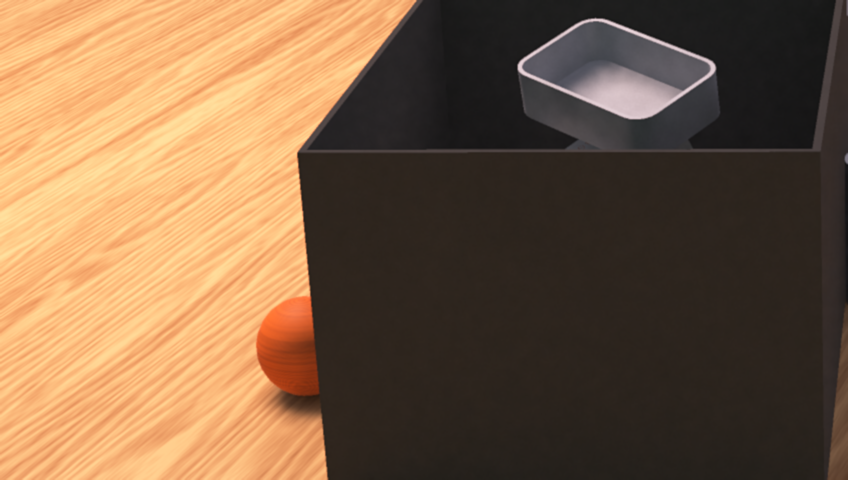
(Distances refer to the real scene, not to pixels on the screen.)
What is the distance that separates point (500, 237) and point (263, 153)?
751mm

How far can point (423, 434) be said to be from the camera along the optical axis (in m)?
1.41

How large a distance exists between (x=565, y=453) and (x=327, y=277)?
0.578ft

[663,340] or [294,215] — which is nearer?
[663,340]

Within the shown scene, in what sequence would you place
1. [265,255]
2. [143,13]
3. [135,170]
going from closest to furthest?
[265,255], [135,170], [143,13]

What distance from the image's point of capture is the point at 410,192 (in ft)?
4.44

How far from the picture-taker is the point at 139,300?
176.0 cm

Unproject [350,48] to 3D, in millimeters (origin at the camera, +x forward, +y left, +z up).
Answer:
(2378, 75, 195)

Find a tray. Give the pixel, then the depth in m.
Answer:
(619, 88), 1.593 m

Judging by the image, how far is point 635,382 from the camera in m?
1.37

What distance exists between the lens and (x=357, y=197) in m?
1.36

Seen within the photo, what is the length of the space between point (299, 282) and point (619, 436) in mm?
452

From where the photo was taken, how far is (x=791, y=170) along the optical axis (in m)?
1.30

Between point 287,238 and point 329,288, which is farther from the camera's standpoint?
point 287,238

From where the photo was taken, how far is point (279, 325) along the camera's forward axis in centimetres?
154.3

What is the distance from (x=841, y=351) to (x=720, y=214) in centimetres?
29.9

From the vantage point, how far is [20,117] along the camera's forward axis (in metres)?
2.23

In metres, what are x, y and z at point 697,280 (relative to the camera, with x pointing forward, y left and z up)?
(1.335, -0.156, -0.023)
